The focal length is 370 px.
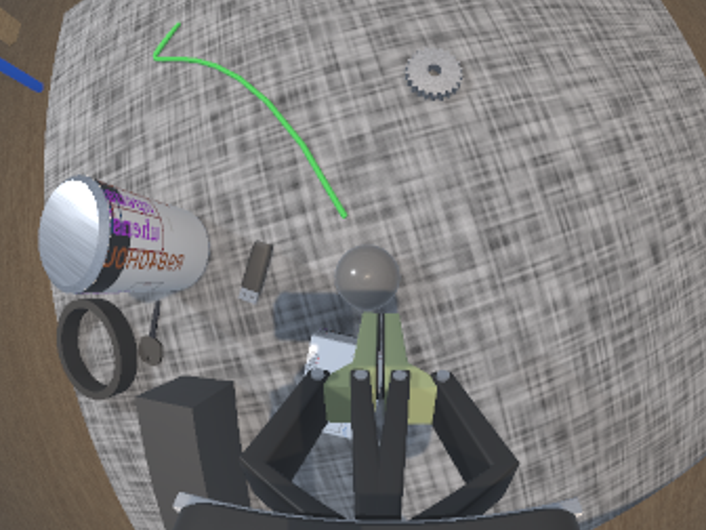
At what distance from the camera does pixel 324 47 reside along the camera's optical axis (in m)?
0.270

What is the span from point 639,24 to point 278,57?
37.6 centimetres

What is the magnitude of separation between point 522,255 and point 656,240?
0.134m

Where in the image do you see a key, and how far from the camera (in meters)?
(150,341), 0.276 meters

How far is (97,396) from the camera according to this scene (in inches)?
10.27

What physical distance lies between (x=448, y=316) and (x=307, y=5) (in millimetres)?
296

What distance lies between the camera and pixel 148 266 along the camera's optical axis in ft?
0.650

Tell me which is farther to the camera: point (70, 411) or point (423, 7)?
point (70, 411)

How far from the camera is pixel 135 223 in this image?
0.595 ft

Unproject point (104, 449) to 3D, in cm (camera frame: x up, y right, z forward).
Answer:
(-19.7, -25.8, 28.6)

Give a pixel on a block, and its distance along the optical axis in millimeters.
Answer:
(192, 442), 204 millimeters

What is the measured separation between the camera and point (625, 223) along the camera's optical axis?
23.9 cm

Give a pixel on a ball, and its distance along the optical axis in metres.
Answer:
(366,276), 0.218 metres

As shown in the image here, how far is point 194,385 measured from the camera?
0.250 meters

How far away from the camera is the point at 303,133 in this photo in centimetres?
26.9

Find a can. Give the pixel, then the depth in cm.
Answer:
[118,240], 16.6 cm

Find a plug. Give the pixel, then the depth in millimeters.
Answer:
(255, 272), 261 millimeters

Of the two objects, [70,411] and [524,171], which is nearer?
[524,171]

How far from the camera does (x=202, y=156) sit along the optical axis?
0.914 feet

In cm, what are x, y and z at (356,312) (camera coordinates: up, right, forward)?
(-3.4, 0.2, 26.2)

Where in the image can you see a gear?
(433, 64)

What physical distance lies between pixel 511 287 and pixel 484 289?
0.021 meters
